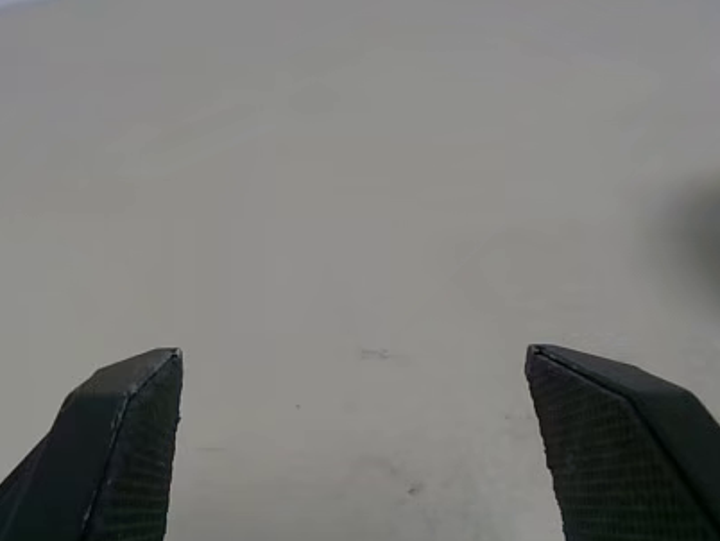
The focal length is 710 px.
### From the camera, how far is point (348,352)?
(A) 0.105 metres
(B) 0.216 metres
B

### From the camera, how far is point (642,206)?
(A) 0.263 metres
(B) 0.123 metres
A

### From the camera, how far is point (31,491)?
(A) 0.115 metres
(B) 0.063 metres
B

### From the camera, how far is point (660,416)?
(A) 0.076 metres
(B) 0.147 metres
A

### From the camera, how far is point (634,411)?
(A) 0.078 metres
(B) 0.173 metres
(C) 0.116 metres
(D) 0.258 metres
A

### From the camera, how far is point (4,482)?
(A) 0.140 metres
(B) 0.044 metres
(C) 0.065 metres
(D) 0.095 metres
C

